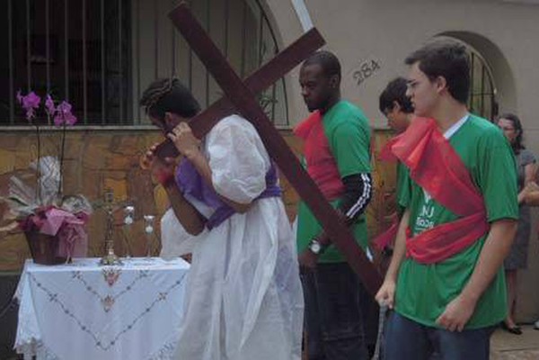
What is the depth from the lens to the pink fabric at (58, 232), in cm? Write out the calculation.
Opposite edges: (21, 223), (86, 223)
Physical span parallel to the image plane ≈ 35.1 cm
Span in pixels = 86 − 21 = 65 px
Focal length ≈ 850 px
Distance from the camera = focal length × physical span / span in pixels = 850 × 35.1 / 65 = 459.0 cm
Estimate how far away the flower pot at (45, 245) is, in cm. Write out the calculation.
Opposite edges: (24, 232), (65, 262)
Physical span parallel to the image plane ≈ 27.1 cm
Span in pixels = √((65 − 24)² + (262 − 232)²) = 51 px
Distance from the camera = focal length × physical span / span in pixels = 850 × 27.1 / 51 = 451.7 cm
